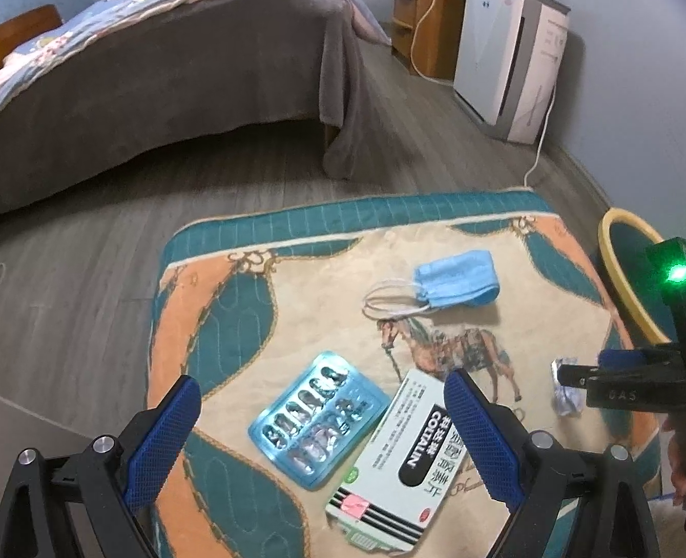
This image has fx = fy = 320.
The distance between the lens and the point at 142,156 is 34 in.
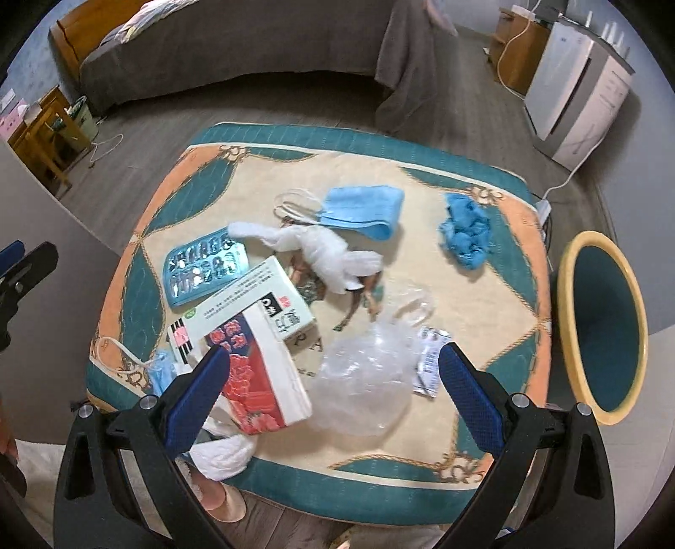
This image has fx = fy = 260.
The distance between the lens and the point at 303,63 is 22 in.
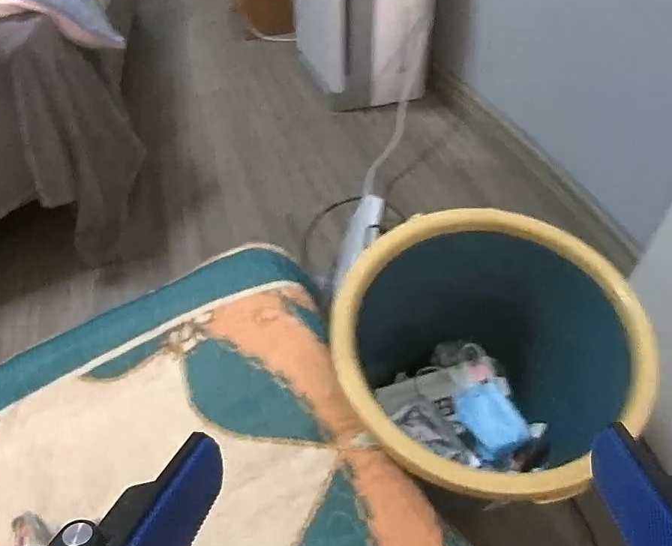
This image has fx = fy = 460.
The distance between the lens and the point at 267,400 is 13 in.
